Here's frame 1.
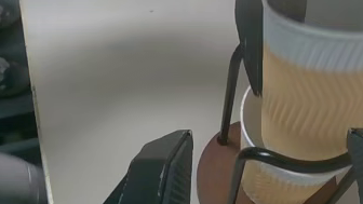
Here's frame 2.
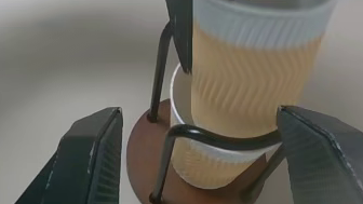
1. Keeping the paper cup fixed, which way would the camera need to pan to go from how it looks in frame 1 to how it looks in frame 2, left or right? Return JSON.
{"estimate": "right"}
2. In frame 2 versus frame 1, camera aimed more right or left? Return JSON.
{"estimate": "right"}
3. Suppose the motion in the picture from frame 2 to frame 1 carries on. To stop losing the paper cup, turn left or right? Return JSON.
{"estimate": "right"}
